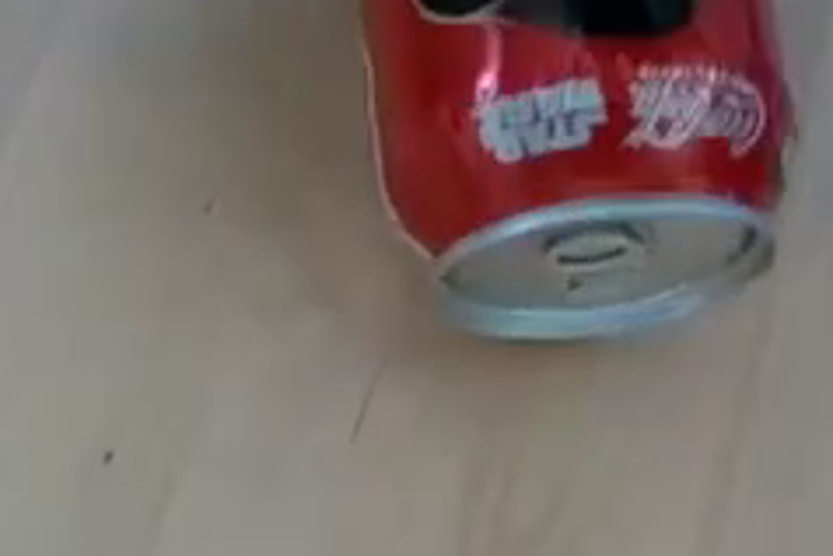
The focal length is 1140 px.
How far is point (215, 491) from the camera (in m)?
0.188
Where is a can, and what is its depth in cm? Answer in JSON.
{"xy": [582, 117], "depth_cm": 15.5}
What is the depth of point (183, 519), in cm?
18.6
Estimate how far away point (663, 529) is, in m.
0.199
